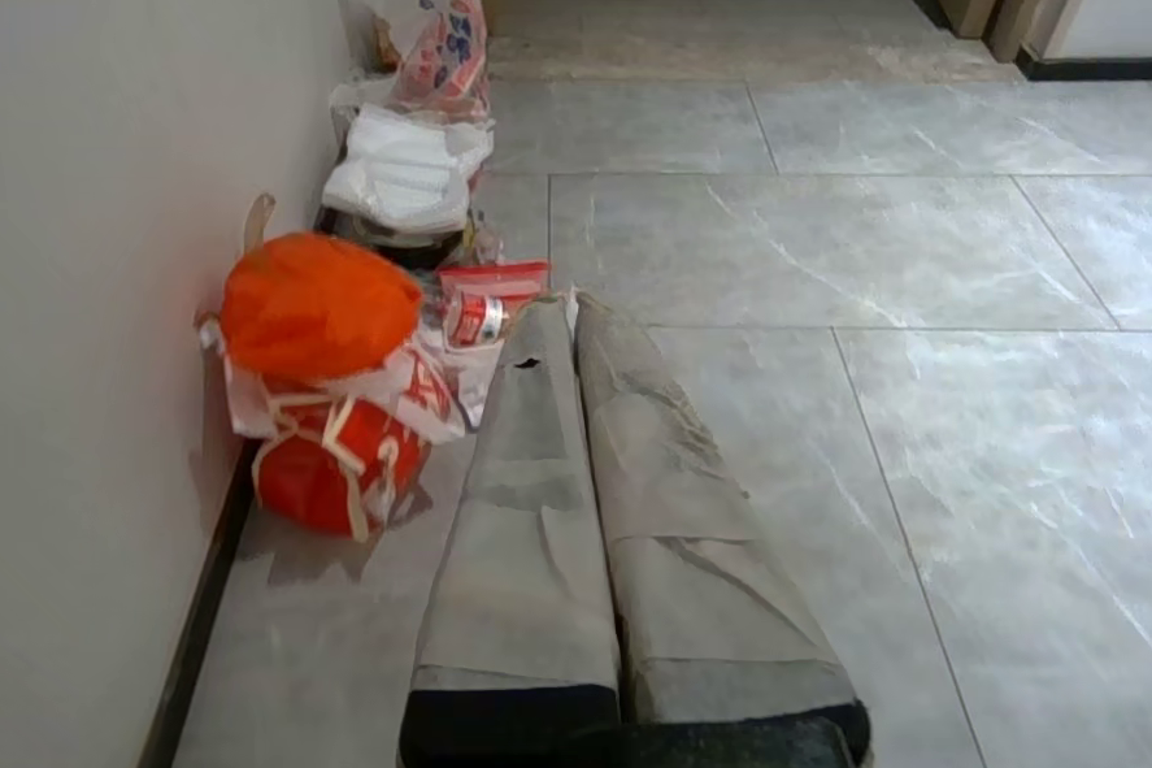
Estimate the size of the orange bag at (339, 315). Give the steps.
Real size ≈ 19.0 cm
Endpoints: (225, 290), (412, 331)
Size in the image = √((412 − 225)² + (331 − 290)²) = 191 px
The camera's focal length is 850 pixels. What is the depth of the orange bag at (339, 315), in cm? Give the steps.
Depth = focal length × real size / size in the image = 850 × 19.0 / 191 = 84.6 cm
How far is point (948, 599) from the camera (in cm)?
89.3
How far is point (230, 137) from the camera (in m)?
0.958
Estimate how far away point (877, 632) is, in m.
0.869
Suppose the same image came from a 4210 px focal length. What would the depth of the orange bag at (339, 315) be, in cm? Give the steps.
Depth = focal length × real size / size in the image = 4210 × 19.0 / 191 = 418.8 cm
